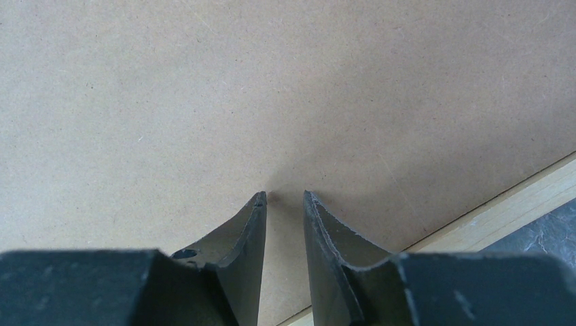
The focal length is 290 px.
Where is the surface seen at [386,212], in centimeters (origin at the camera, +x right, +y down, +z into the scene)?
(5.0, 2.4, 14.7)

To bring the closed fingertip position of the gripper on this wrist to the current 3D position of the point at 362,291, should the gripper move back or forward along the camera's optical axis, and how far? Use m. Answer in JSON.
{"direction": "back", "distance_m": 0.103}

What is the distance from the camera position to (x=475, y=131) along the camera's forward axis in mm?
137

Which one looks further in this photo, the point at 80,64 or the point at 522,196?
the point at 80,64

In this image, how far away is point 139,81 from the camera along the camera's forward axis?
159mm

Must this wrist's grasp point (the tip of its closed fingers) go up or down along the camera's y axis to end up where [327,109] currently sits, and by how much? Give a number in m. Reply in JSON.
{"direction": "up", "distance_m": 0.045}

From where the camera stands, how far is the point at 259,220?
0.11 metres

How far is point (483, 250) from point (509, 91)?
78mm

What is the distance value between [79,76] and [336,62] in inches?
5.60

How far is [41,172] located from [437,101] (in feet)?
0.73

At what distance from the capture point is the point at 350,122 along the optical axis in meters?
0.14

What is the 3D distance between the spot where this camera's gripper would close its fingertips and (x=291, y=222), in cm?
1.5

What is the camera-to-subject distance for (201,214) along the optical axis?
162 millimetres

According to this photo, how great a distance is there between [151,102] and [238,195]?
0.07 meters

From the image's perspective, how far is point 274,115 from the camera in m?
0.15

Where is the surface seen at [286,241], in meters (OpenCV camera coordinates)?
(0.000, 0.041, 0.156)

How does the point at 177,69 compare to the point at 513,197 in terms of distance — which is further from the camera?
the point at 177,69

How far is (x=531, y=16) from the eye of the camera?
12.8 centimetres

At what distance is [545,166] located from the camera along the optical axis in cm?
13.3

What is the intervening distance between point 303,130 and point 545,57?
4.40 inches

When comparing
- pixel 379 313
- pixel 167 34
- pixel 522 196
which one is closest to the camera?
pixel 379 313

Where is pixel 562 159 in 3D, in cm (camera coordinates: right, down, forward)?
(12.6, -0.2, 13.2)

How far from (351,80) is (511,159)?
3.27 inches

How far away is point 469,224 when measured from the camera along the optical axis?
0.14 meters

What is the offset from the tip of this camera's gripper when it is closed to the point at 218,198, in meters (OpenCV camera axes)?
(-0.036, 0.002, 0.010)

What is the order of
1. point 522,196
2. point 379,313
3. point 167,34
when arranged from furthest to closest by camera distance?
point 167,34
point 522,196
point 379,313

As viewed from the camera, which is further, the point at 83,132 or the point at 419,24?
the point at 83,132
